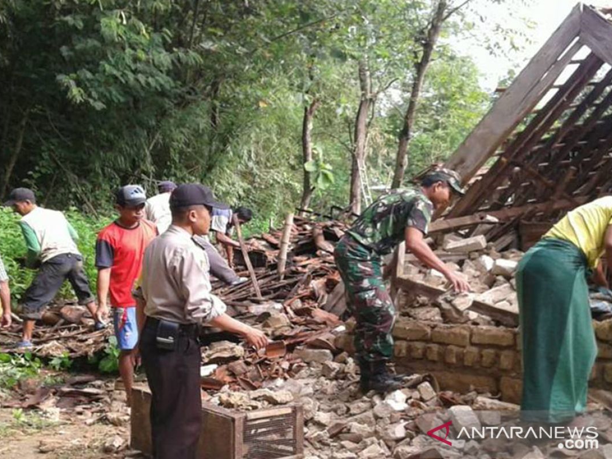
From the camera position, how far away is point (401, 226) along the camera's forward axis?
17.8 ft

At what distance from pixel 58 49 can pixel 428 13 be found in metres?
9.27

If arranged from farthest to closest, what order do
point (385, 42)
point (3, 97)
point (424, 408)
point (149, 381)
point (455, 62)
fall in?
1. point (455, 62)
2. point (385, 42)
3. point (3, 97)
4. point (424, 408)
5. point (149, 381)

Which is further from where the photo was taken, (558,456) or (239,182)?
(239,182)

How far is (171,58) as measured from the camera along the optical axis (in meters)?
12.5

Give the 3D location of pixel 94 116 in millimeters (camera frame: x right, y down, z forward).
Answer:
(-4051, -2157, 13496)

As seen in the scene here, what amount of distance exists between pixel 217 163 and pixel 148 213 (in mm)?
7950

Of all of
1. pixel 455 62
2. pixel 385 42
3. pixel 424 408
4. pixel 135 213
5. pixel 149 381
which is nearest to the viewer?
pixel 149 381

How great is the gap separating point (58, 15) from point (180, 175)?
14.3ft

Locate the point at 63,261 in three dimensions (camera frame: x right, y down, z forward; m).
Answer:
(-2.77, 0.36, 8.06)

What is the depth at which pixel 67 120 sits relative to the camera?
13687mm

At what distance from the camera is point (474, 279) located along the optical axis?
6.95 meters

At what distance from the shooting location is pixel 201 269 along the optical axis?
3.82 m

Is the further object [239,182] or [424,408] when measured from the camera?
[239,182]

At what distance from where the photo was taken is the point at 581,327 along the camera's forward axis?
4250 millimetres

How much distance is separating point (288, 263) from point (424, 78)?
11825 millimetres

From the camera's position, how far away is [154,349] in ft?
12.6

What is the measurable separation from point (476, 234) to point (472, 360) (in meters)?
3.36

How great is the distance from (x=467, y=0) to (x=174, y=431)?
51.2 ft

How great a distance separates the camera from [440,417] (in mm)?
4788

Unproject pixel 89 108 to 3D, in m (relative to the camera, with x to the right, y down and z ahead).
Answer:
(-4.08, -2.29, 13.30)

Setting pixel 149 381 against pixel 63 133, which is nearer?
pixel 149 381

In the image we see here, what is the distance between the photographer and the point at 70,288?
1033cm
